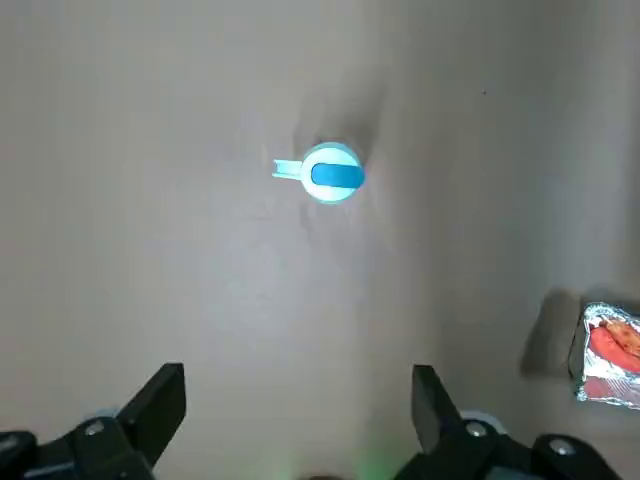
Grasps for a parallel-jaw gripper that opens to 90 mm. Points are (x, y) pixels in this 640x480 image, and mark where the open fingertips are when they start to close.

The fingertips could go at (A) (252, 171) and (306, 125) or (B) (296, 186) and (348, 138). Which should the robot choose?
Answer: B

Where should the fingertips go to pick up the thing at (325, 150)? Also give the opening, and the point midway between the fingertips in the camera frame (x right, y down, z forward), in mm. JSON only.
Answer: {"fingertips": [[295, 156], [368, 189]], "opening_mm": 86, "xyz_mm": [11, -78, 418]}

